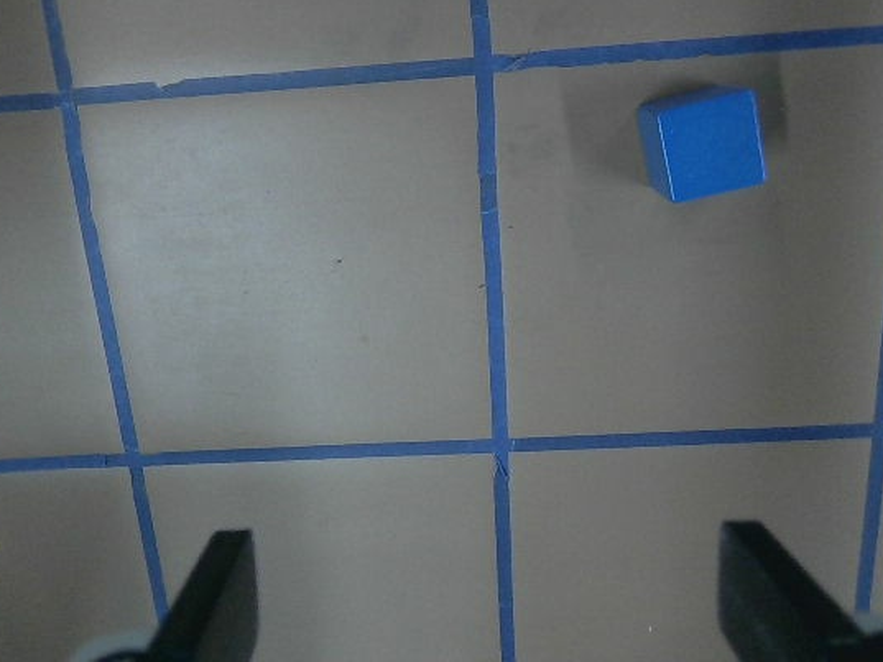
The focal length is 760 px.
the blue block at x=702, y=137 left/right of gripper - Right.
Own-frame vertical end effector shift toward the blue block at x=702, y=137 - Up.
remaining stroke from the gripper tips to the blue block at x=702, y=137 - 24.0 centimeters.
